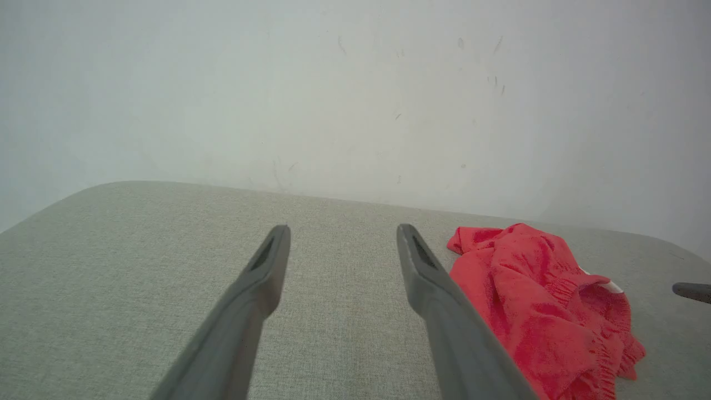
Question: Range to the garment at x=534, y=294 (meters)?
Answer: 0.183 meters

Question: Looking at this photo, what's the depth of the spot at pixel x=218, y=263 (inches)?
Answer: 10.8 inches

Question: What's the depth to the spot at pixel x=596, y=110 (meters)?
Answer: 0.502 meters

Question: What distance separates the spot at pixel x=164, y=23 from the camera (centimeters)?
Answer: 45.5 centimeters

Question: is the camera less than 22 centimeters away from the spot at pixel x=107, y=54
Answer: no

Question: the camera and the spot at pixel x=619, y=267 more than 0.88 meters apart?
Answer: no

